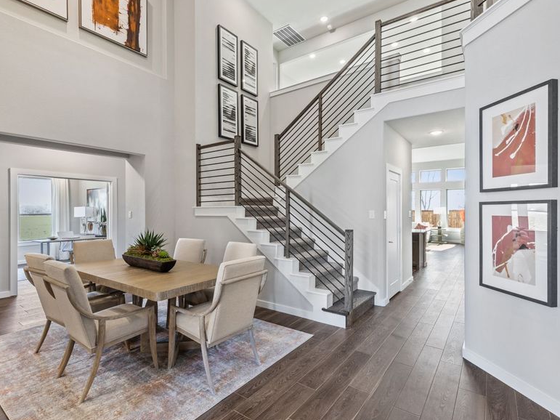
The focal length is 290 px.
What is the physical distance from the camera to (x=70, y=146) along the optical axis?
4125mm

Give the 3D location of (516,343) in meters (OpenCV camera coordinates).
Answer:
(1.85, 1.04, 2.34)

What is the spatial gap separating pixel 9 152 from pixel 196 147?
3.14 m

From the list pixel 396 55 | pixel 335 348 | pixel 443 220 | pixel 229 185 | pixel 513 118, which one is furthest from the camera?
pixel 443 220

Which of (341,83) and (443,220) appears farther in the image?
(443,220)

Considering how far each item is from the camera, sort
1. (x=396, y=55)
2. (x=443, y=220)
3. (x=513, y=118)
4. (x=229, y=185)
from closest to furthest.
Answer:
(x=513, y=118)
(x=396, y=55)
(x=229, y=185)
(x=443, y=220)

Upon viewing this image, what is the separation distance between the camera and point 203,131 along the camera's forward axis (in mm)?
5017

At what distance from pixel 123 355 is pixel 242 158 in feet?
11.5

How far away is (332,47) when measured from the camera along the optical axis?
7.28 m

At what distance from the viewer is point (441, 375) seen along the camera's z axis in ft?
8.32

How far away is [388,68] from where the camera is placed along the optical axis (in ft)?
18.1

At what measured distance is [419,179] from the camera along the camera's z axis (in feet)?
41.9

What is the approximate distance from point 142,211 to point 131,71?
2.21m

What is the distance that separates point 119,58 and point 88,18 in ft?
1.88

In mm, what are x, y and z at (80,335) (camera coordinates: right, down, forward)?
(-1486, 934, 2167)

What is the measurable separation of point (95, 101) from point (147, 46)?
1.43 m

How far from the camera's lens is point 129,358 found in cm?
274

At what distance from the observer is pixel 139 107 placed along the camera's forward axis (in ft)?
15.4

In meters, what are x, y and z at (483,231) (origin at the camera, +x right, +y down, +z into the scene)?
(1.77, 0.19, 2.60)

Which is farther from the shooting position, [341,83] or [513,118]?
[341,83]

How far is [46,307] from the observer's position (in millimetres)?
2662

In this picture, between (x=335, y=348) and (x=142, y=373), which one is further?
(x=335, y=348)

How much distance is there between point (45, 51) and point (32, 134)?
1.07 metres
